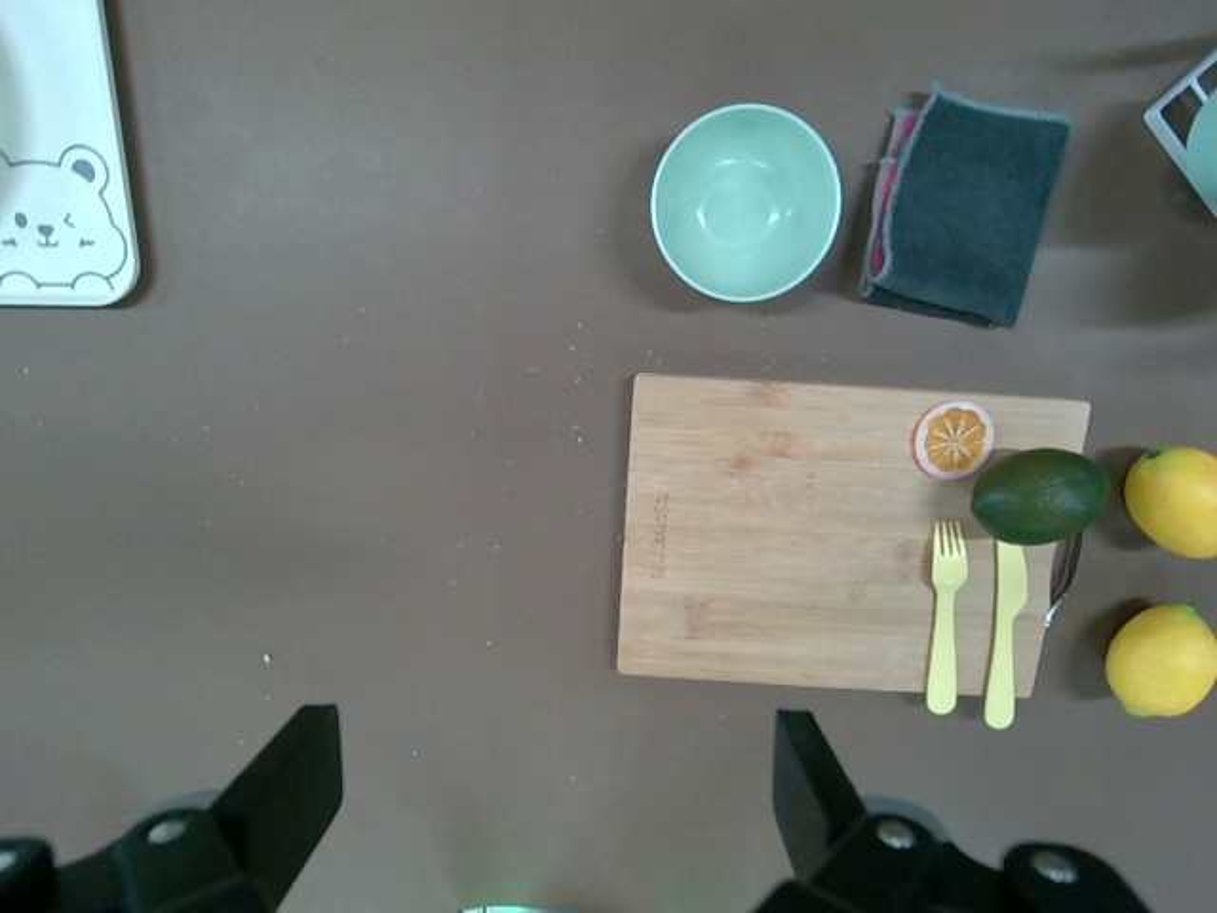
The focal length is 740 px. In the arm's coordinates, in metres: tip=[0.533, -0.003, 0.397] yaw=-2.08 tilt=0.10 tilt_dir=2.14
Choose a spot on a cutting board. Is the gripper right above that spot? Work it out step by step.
Cutting board: at (784, 508)
Going straight down, the gripper lands at: (617, 431)
Gap right in the picture ≈ 0.123 m
Gap up in the picture ≈ -0.057 m
Picture right, in the arm's axes = (cos(yaw), sin(yaw)) = (cos(-2.08), sin(-2.08)) = (-0.487, -0.873)
Picture up, in the arm's axes = (-sin(yaw), cos(yaw)) = (0.873, -0.487)
Move = gap right · picture right + gap up · picture up = 0.123 · (-0.487, -0.873) + (-0.057) · (0.873, -0.487) = (-0.110, -0.080) m
Target = tip + move = (0.533, -0.003) + (-0.110, -0.080) = (0.423, -0.083) m
Distance to move = √((-0.110)² + (-0.080)²) = 0.136 m
Lined up (within 0.02 m)? 0.136 ≥ 0.02, so no
